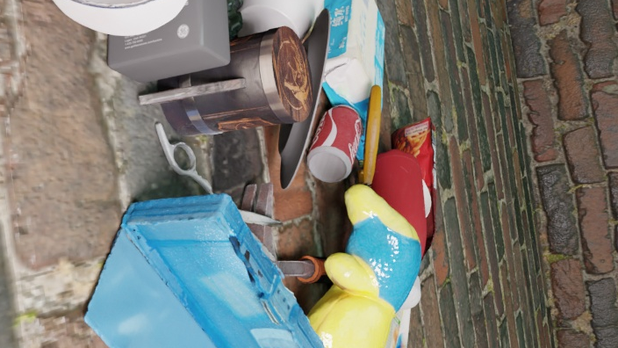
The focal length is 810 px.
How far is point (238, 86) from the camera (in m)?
0.625
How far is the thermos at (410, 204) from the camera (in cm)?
100.6
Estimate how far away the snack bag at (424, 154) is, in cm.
121.7
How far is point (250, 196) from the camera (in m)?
0.688
